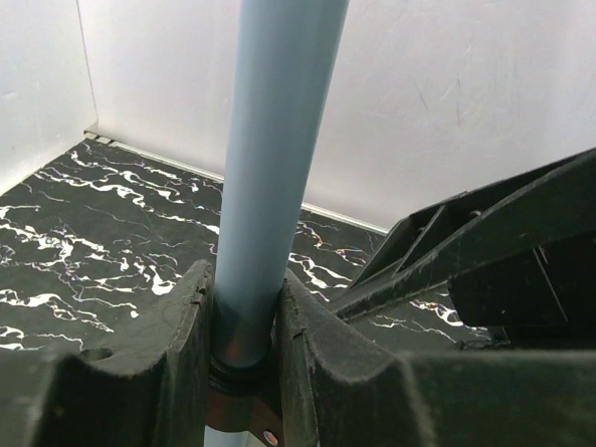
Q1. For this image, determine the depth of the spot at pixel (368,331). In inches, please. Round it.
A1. 4 inches

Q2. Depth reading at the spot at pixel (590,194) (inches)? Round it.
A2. 5 inches

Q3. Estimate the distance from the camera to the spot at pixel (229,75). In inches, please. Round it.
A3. 25 inches

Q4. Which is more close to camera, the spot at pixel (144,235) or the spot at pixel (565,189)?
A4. the spot at pixel (565,189)

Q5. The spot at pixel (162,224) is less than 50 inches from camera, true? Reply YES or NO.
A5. YES

